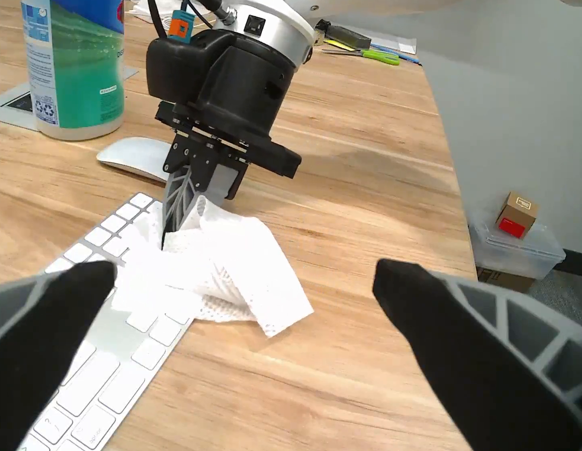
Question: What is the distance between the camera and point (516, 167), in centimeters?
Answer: The camera is 140.2 cm from point (516, 167).

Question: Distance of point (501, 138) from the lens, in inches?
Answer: 52.8 in or so.

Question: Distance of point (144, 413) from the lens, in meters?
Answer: About 0.223 m.

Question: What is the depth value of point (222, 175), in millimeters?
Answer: The camera is 286 mm from point (222, 175).

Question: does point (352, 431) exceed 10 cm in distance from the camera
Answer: Yes

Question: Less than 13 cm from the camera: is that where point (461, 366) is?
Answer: Yes

